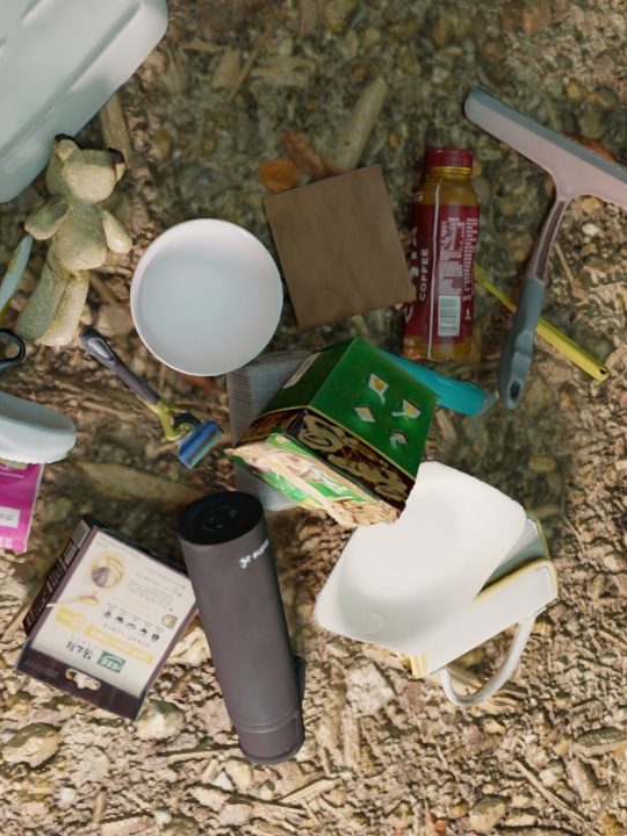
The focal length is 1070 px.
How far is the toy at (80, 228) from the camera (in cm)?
79.7
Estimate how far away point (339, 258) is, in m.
0.86
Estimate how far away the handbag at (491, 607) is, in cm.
97.2
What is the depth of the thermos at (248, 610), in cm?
86.9
